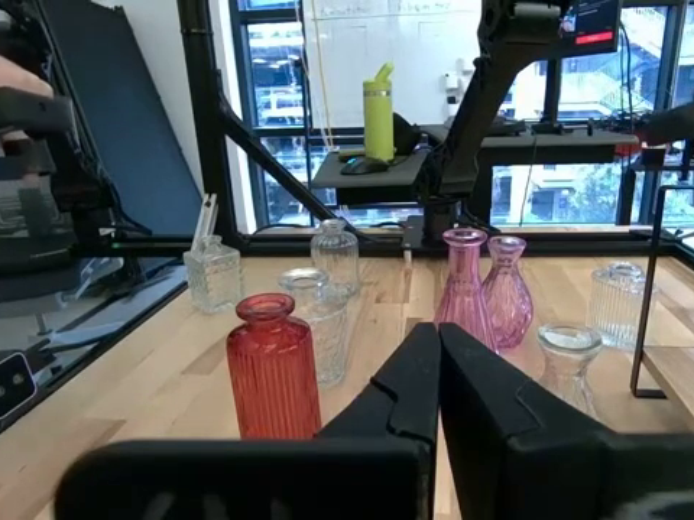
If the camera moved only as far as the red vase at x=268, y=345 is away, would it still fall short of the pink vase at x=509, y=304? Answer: yes
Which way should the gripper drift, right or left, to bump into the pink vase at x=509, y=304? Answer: right
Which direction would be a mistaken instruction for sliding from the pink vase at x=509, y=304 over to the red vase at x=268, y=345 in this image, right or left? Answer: right
